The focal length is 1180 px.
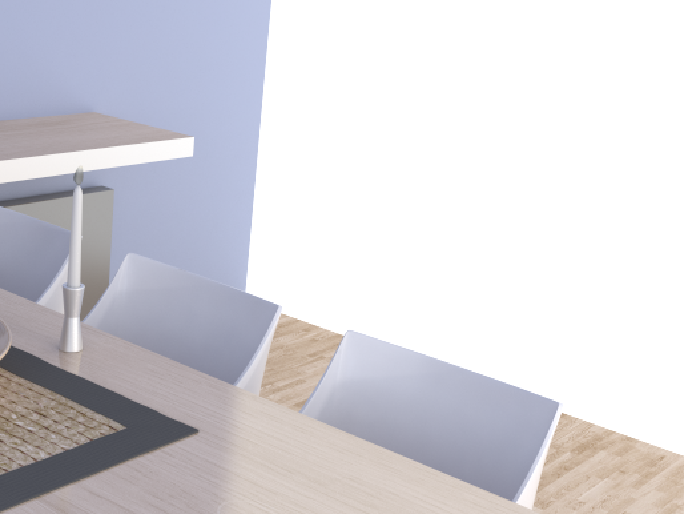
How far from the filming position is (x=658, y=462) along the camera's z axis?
12.3 ft

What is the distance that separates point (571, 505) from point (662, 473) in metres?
0.43

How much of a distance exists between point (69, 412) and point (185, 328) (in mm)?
637

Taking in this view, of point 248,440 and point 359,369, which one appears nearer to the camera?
point 248,440

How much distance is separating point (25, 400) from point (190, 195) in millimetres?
2527

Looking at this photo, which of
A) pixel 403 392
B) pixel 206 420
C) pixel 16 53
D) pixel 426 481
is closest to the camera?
pixel 426 481

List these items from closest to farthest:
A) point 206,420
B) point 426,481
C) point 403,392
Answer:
point 426,481 < point 206,420 < point 403,392

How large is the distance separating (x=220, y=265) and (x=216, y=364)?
2.20m

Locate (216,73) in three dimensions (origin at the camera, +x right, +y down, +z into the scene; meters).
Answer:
(-0.47, -0.68, 4.34)

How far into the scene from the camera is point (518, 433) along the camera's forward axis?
6.73ft

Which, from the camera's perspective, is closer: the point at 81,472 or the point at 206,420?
the point at 81,472

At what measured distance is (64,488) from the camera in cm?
165

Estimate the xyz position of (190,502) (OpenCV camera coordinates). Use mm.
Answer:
(-213, 347, 1655)

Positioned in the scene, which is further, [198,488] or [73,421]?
[73,421]

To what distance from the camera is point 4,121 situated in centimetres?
357

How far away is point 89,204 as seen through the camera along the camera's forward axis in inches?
152

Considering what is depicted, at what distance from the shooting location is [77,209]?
2080 mm

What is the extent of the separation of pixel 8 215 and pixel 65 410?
107cm

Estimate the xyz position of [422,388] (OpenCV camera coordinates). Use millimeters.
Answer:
(146, 240, 2183)

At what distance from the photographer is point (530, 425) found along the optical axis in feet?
6.65

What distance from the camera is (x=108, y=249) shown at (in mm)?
3995

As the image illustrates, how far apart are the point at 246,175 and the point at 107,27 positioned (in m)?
0.98

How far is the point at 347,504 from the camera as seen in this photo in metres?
1.71
